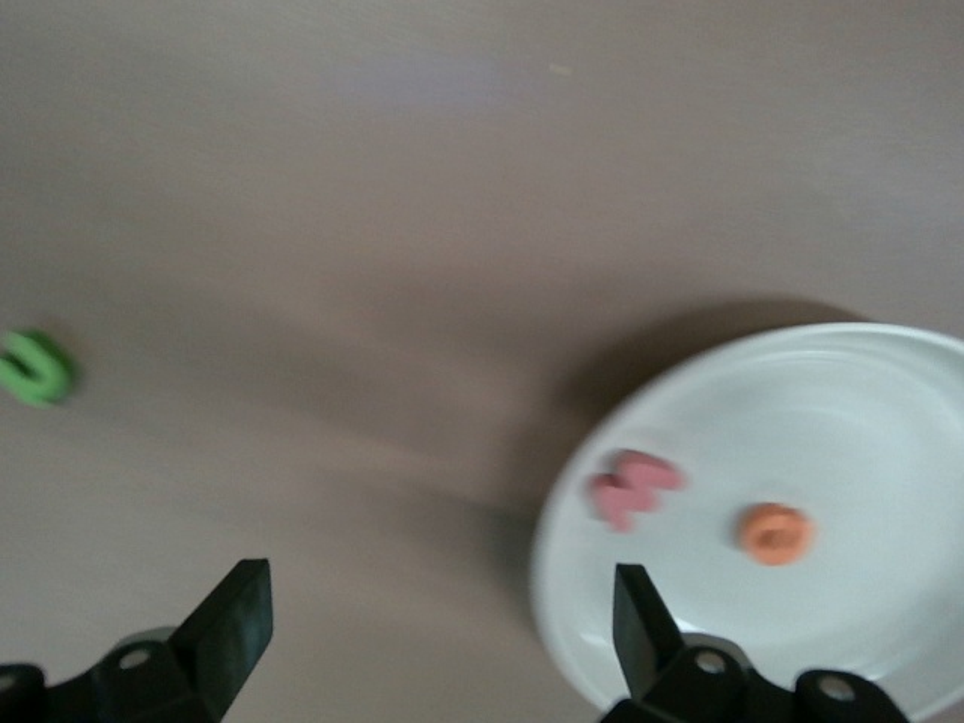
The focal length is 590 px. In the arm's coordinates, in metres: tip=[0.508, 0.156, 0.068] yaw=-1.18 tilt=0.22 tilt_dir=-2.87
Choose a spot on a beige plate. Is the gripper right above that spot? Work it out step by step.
Beige plate: pixel (844, 422)
Going straight down, the gripper lands at: (461, 452)
Error right in the image ≈ 0.147 m
Error up in the image ≈ 0.014 m
Image right, in the arm's axes = (cos(yaw), sin(yaw)) = (cos(-1.18), sin(-1.18)) = (0.381, -0.925)
Image up, in the arm's axes = (-sin(yaw), cos(yaw)) = (0.925, 0.381)
Move = error right × image right + error up × image up = 0.147 × (0.381, -0.925) + 0.014 × (0.925, 0.381) = (0.069, -0.131) m
Goal = tip + move = (0.508, 0.156) + (0.069, -0.131) = (0.577, 0.025) m
Length of the move = √(0.069² + (-0.131)²) = 0.148 m
Lined up (within 0.02 m)? 0.148 ≥ 0.02, so no
